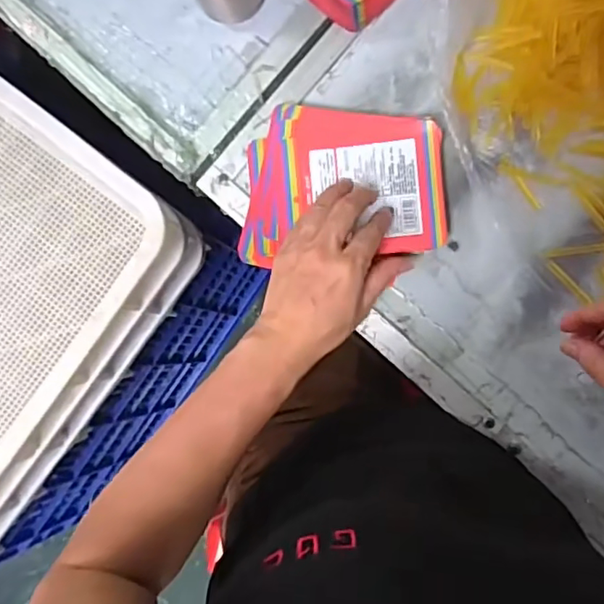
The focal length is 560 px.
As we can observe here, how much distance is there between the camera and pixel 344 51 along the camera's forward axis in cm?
52.7

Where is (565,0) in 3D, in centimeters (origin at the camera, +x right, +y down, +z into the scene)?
(21.8, -24.8, 46.0)

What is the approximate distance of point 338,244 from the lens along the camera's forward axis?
1.409ft

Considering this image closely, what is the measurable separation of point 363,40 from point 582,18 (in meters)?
0.19

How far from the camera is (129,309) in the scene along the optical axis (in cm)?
62.3

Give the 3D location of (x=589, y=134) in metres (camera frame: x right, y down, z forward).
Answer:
(0.247, -0.144, 0.475)

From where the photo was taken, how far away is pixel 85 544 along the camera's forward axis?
0.38 metres

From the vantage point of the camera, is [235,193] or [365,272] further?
[235,193]

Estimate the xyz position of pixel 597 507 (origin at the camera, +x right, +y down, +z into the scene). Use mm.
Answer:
(252, 175, 455)

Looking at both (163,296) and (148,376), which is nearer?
(163,296)

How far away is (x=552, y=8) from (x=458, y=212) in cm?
17.9

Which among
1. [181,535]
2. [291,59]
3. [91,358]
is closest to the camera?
[181,535]

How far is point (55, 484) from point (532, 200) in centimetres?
80.1

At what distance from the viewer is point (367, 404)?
52.3cm

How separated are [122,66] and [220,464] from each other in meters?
0.39

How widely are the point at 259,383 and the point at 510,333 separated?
22.5cm

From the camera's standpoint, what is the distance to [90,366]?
630 mm

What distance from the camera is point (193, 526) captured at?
0.41 metres

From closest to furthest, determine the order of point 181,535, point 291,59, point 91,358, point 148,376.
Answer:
point 181,535
point 291,59
point 91,358
point 148,376

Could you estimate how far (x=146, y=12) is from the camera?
1.823 feet

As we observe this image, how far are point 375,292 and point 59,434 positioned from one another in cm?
44.6

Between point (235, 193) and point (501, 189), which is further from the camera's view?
point (235, 193)

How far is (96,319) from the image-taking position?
1.919 ft
